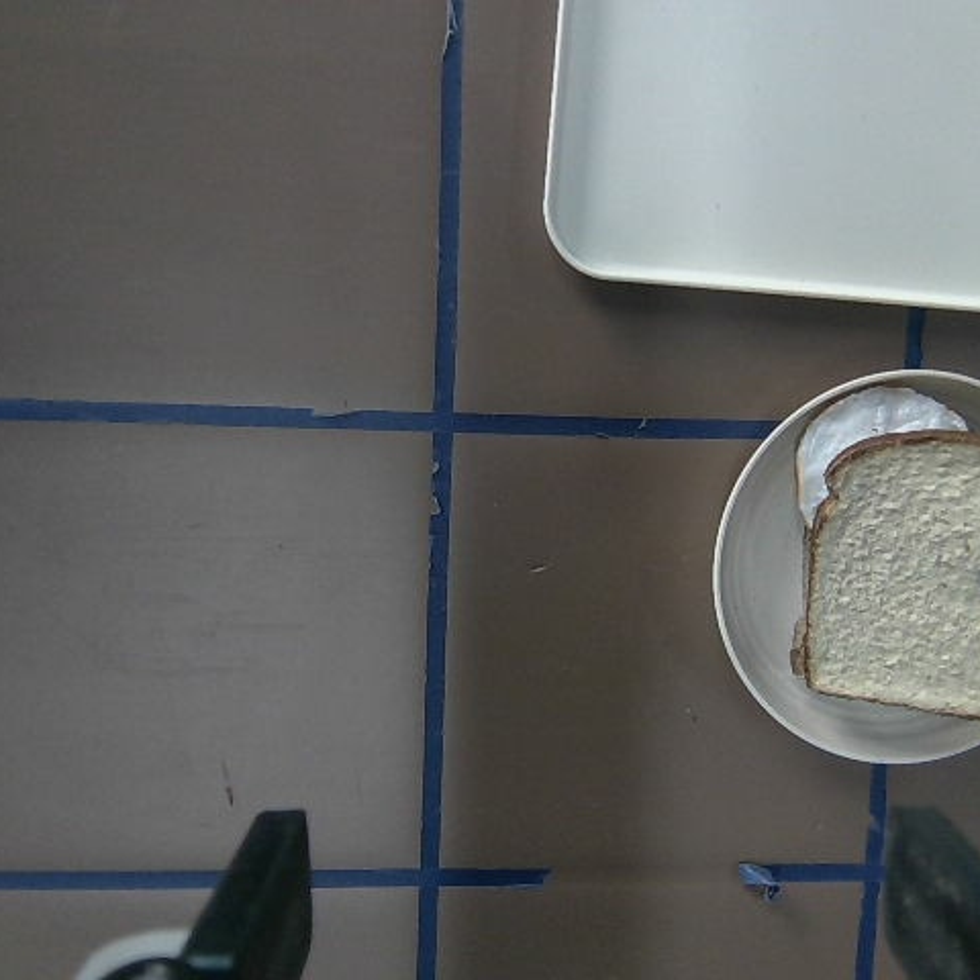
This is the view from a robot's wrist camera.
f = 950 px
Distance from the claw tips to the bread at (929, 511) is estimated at 336 mm.
